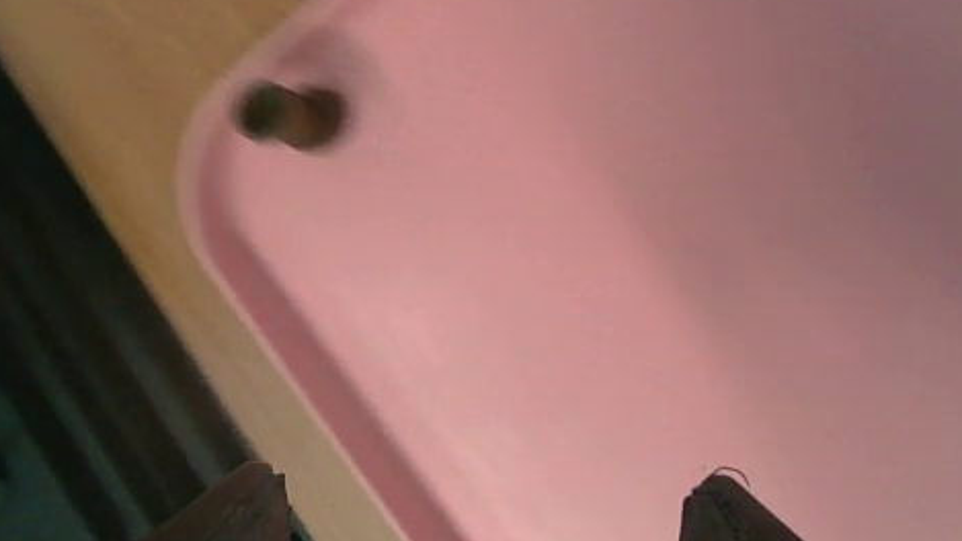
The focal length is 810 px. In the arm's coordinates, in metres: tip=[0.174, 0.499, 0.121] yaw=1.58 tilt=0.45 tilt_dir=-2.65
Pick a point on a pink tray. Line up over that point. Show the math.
Pink tray: pixel (749, 150)
Going straight down, the gripper lands at: (586, 351)
Offset right in the image: about 0.036 m
Offset up in the image: about 0.048 m
Image right, in the arm's axes = (cos(yaw), sin(yaw)) = (cos(1.58), sin(1.58)) = (-0.009, 1.000)
Image up, in the arm's axes = (-sin(yaw), cos(yaw)) = (-1.000, -0.009)
Move = offset right * image right + offset up * image up = 0.036 * (-0.009, 1.000) + 0.048 * (-1.000, -0.009) = (-0.048, 0.036) m
Target = tip + move = (0.174, 0.499) + (-0.048, 0.036) = (0.126, 0.535) m
Length of the move = sqrt((-0.048)^2 + 0.036^2) = 0.060 m
Lined up before moving (within 0.02 m)? 0.060 >= 0.02, so no
